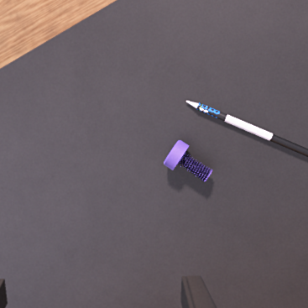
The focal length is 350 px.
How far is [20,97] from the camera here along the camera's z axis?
1.344ft

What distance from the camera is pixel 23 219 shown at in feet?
1.462

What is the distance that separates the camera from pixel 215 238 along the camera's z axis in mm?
393

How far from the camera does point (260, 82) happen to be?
348 millimetres

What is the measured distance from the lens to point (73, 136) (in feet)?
1.328

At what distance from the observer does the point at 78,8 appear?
51.60 inches

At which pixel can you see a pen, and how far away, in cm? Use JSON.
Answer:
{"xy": [261, 132], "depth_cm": 35.1}

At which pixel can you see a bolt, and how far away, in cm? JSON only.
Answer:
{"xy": [185, 160], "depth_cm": 36.1}
